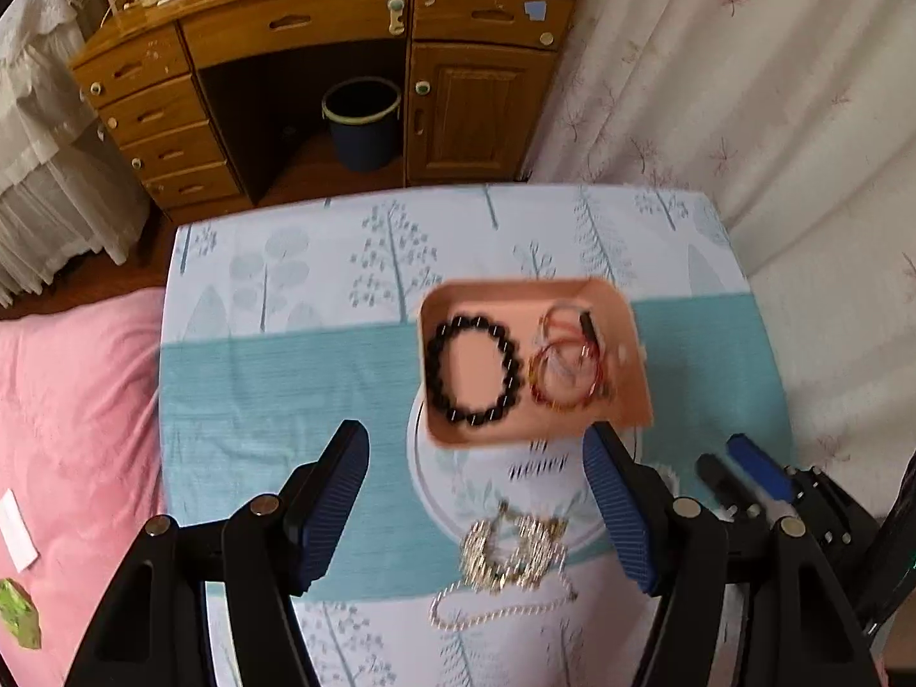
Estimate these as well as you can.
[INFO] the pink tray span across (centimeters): 18
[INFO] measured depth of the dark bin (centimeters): 97
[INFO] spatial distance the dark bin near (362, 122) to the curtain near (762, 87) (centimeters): 97
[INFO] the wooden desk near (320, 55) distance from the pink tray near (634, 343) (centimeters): 124
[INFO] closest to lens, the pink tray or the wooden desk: pink tray
